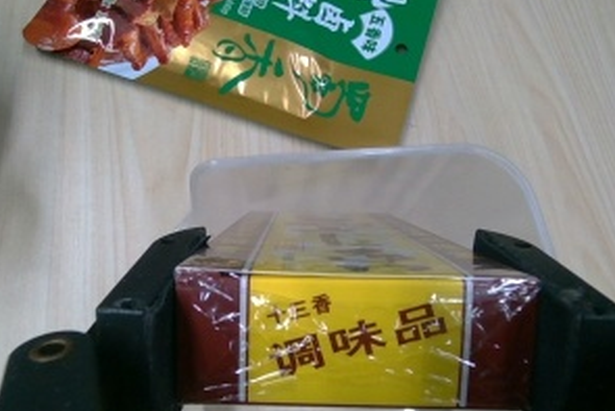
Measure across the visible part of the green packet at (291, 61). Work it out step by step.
True span ≈ 20.7 cm
Edge pixels: (80, 61), (420, 61)
Apparent span = 420 - 80 = 340 px
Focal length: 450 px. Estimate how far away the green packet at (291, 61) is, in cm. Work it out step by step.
Distance from the camera = focal length × true span / apparent span = 450 × 20.7 / 340 = 27.4 cm
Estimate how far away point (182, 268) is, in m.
0.069
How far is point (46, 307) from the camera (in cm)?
22.3
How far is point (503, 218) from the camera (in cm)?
18.1
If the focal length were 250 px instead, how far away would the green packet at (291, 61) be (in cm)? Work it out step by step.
Distance from the camera = focal length × true span / apparent span = 250 × 20.7 / 340 = 15.2 cm
